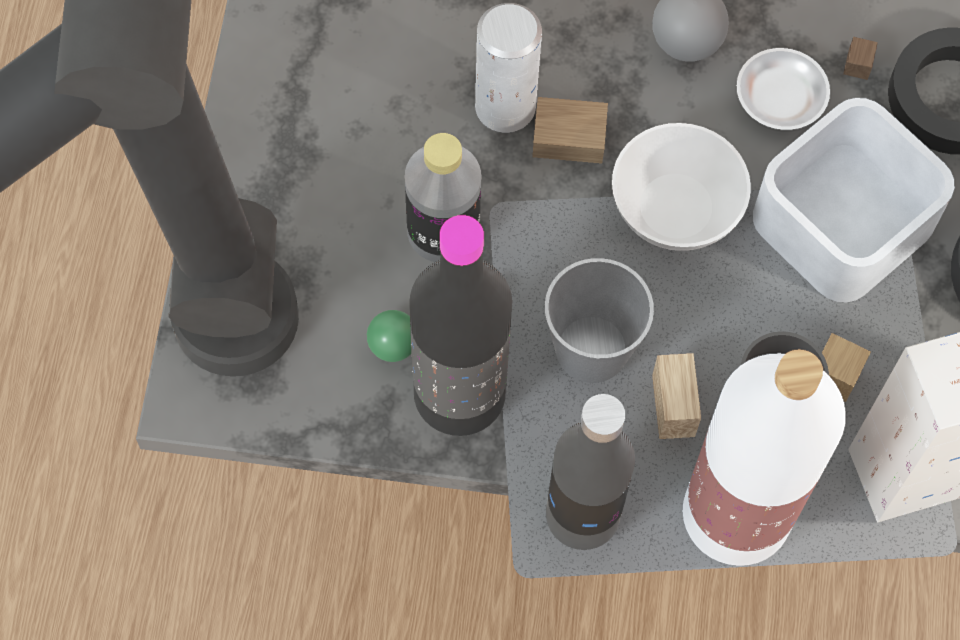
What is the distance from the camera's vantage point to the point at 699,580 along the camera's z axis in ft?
8.192

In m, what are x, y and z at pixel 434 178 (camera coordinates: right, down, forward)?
(-0.036, -0.112, 1.561)

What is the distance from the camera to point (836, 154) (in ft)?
5.617

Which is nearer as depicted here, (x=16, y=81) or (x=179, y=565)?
(x=16, y=81)

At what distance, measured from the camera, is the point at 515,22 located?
1608 millimetres

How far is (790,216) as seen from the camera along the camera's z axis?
1.614 metres

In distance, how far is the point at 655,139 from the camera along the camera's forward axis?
1.680 metres

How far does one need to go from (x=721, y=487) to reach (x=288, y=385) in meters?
0.390

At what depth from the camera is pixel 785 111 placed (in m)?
1.727

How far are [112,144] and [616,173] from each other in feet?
4.094

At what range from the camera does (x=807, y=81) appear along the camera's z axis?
1737 millimetres

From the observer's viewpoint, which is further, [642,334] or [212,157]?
[642,334]

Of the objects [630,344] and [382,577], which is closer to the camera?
[630,344]

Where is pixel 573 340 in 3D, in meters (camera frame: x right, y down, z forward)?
(0.078, 0.017, 1.639)

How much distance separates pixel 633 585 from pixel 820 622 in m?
0.239

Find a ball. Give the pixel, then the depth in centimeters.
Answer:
(690,27), 169.5 centimeters

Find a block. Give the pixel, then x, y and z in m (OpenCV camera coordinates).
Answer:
(860, 58), at (0.334, -0.230, 1.729)

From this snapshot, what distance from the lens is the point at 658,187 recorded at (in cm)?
169.6

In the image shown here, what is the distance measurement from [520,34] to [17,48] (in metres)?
1.376
